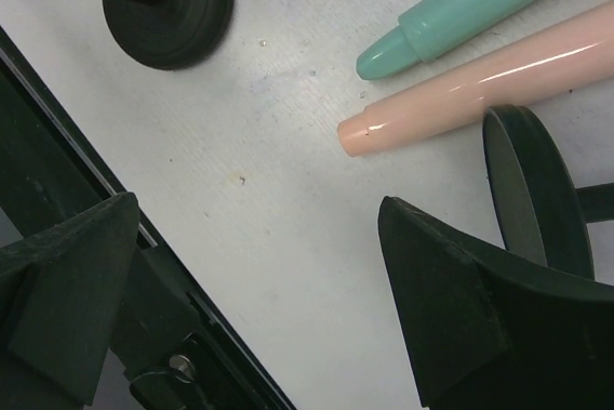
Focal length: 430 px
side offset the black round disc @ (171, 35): 7 centimeters to the left
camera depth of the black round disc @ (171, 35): 32 centimeters
